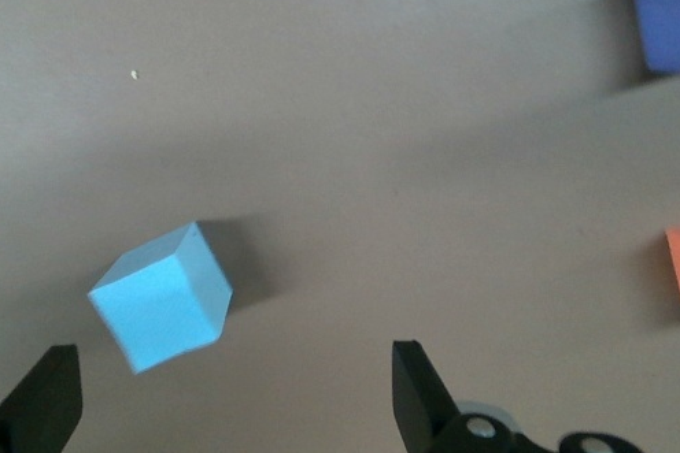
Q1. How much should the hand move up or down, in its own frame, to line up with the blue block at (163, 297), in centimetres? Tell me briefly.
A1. Move 3.9 cm down.

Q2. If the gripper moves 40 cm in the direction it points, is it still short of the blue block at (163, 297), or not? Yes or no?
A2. no

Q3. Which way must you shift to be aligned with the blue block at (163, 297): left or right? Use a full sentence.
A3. To center on the blue block at (163, 297), the arm must translate left.

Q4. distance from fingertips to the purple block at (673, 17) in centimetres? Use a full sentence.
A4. The straight-line distance between the gripper tips and the purple block at (673, 17) is 29.3 cm.

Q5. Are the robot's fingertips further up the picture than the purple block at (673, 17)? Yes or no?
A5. No.

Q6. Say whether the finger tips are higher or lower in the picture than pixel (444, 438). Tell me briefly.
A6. The finger tips are higher in the picture.

